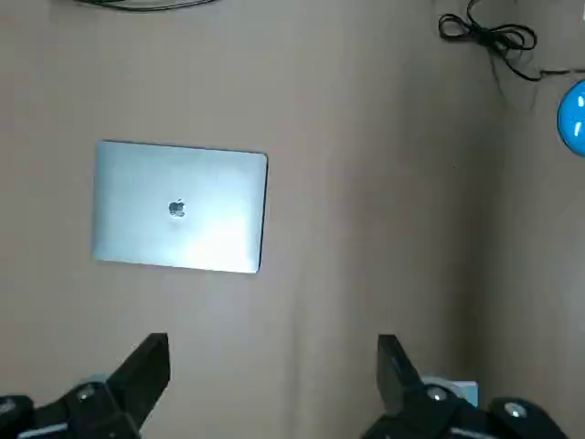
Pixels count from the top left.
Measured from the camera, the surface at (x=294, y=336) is 25 in away.
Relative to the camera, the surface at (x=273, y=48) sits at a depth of 24 in.
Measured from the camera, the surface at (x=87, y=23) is 24 in away.
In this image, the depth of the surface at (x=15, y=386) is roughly 26 in.
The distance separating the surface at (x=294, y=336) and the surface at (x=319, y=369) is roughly 3 in.
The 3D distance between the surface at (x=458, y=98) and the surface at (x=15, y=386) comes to 38 in.
